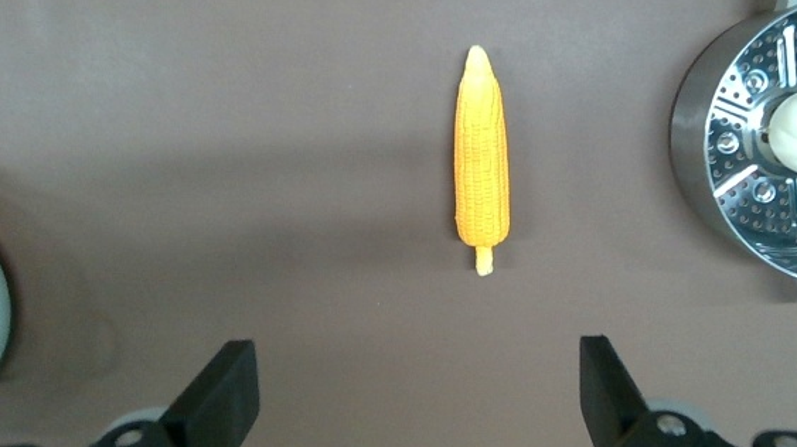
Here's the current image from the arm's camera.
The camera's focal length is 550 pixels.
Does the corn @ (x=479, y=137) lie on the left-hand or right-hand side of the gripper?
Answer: right
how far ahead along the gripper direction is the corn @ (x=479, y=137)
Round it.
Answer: 0.32 meters
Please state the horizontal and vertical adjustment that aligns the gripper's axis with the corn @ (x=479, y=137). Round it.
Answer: 0.03 meters right, 0.03 meters up
